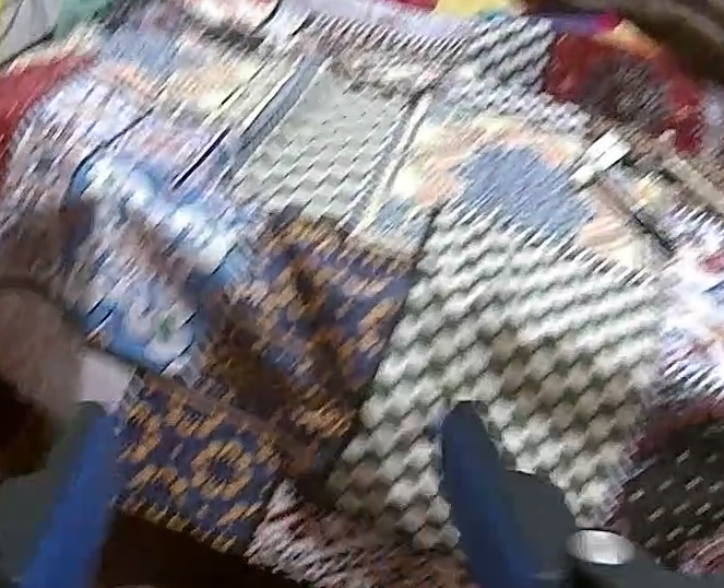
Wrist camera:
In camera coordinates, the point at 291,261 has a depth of 46 centimetres.
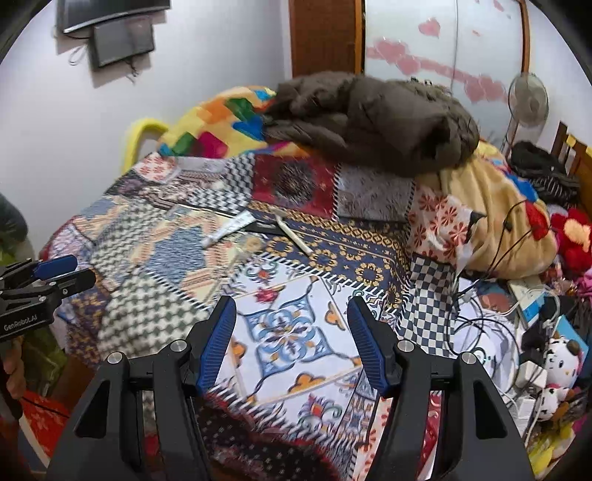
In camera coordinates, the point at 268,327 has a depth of 27 centimetres.
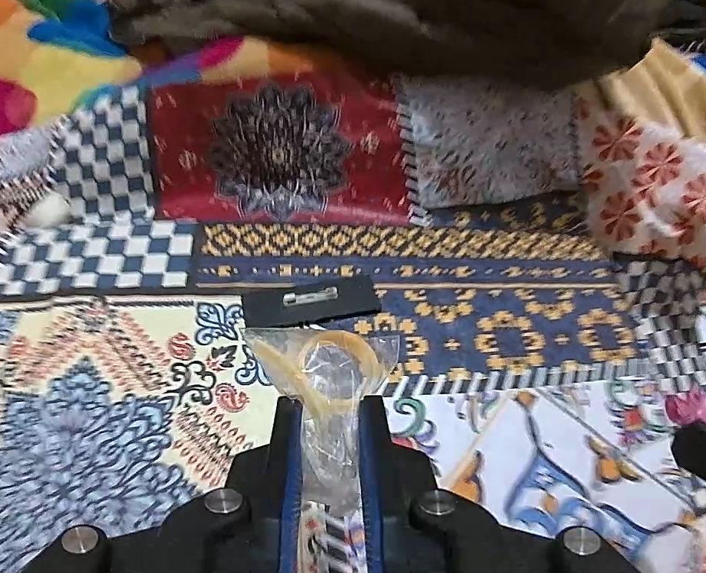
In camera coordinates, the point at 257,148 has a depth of 35 centimetres.
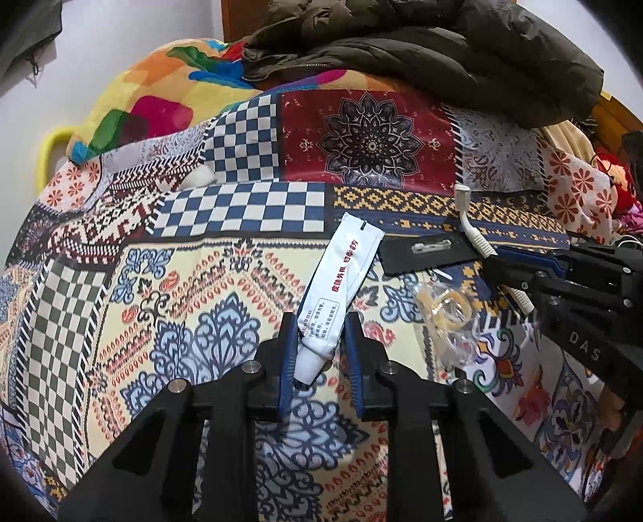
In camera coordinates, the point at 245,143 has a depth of 24 centimetres.
